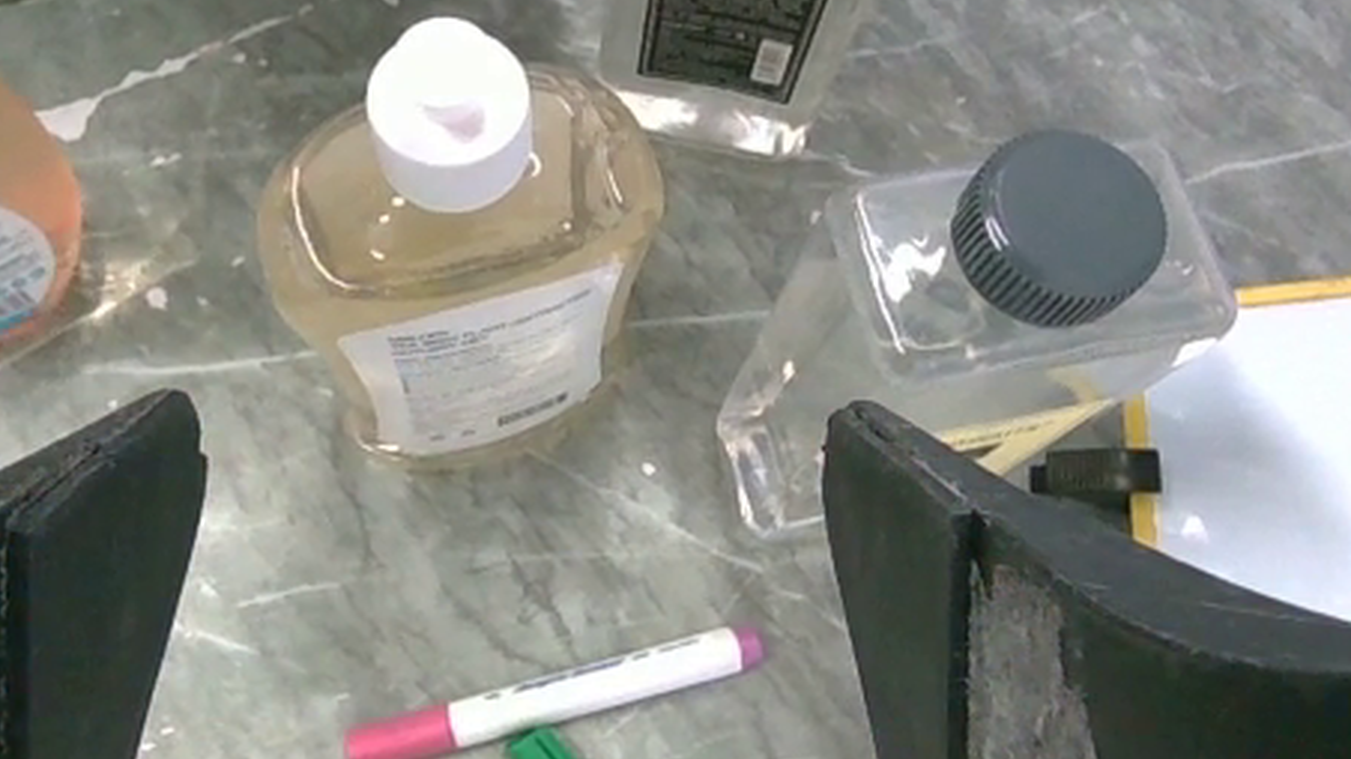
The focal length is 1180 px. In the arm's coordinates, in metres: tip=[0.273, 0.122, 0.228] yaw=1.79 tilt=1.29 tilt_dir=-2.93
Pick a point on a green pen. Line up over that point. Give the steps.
Green pen: at (539, 751)
Going straight down, the gripper lands at: (534, 625)
Gap right in the picture ≈ 0.002 m
Gap up in the picture ≈ -0.036 m
Picture right, in the arm's axes = (cos(yaw), sin(yaw)) = (cos(1.79), sin(1.79)) = (-0.217, 0.976)
Picture up, in the arm's axes = (-sin(yaw), cos(yaw)) = (-0.976, -0.217)
Move = gap right × picture right + gap up × picture up = 0.002 × (-0.217, 0.976) + (-0.036) × (-0.976, -0.217) = (0.035, 0.010) m
New position = tip + move = (0.273, 0.122) + (0.035, 0.010) = (0.308, 0.132) m
Length of the move = √(0.035² + 0.010²) = 0.036 m
Lined up before moving (within 0.02 m)? 0.036 ≥ 0.02, so no
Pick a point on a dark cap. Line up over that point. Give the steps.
Dark cap: at (1056, 219)
Going straight down, the gripper lands at: (534, 625)
Gap right in the picture ≈ 0.094 m
Gap up in the picture ≈ 0.050 m
Picture right, in the arm's axes = (cos(yaw), sin(yaw)) = (cos(1.79), sin(1.79)) = (-0.217, 0.976)
Picture up, in the arm's axes = (-sin(yaw), cos(yaw)) = (-0.976, -0.217)
Move = gap right × picture right + gap up × picture up = 0.094 × (-0.217, 0.976) + 0.050 × (-0.976, -0.217) = (-0.069, 0.081) m
New position = tip + move = (0.273, 0.122) + (-0.069, 0.081) = (0.204, 0.203) m
Length of the move = √((-0.069)² + 0.081²) = 0.106 m
Lined up before moving (within 0.02 m)? 0.106 ≥ 0.02, so no
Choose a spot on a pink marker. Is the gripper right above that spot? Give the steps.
Pink marker: at (431, 733)
Going straight down, the gripper lands at: (534, 625)
Gap right in the picture ≈ -0.029 m
Gap up in the picture ≈ -0.032 m
Picture right, in the arm's axes = (cos(yaw), sin(yaw)) = (cos(1.79), sin(1.79)) = (-0.217, 0.976)
Picture up, in the arm's axes = (-sin(yaw), cos(yaw)) = (-0.976, -0.217)
Move = gap right × picture right + gap up × picture up = -0.029 × (-0.217, 0.976) + (-0.032) × (-0.976, -0.217) = (0.038, -0.021) m
New position = tip + move = (0.273, 0.122) + (0.038, -0.021) = (0.311, 0.101) m
Length of the move = √(0.038² + (-0.021)²) = 0.043 m
Lined up (within 0.02 m)? 0.043 ≥ 0.02, so no
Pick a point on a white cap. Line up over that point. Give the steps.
White cap: at (452, 115)
Going straight down, the gripper lands at: (534, 625)
Gap right in the picture ≈ -0.015 m
Gap up in the picture ≈ 0.065 m
Picture right, in the arm's axes = (cos(yaw), sin(yaw)) = (cos(1.79), sin(1.79)) = (-0.217, 0.976)
Picture up, in the arm's axes = (-sin(yaw), cos(yaw)) = (-0.976, -0.217)
Move = gap right × picture right + gap up × picture up = -0.015 × (-0.217, 0.976) + 0.065 × (-0.976, -0.217) = (-0.060, -0.029) m
New position = tip + move = (0.273, 0.122) + (-0.060, -0.029) = (0.213, 0.093) m
Length of the move = √((-0.060)² + (-0.029)²) = 0.067 m
Lined up before moving (within 0.02 m)? 0.067 ≥ 0.02, so no
